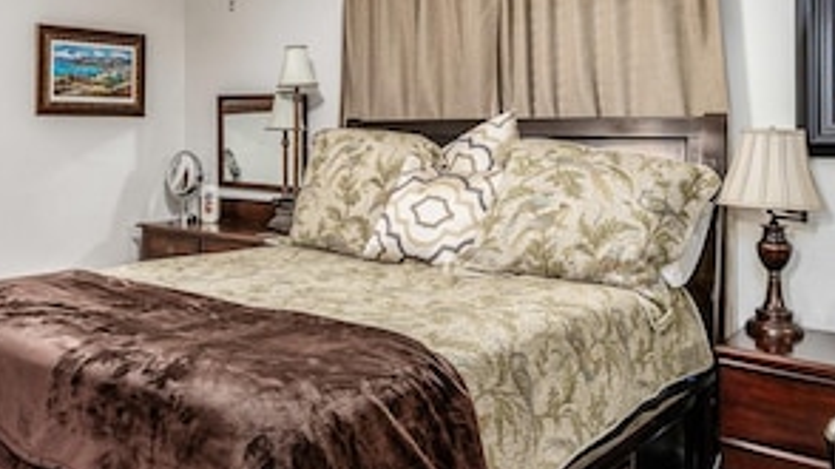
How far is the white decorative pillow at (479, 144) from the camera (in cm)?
349.6
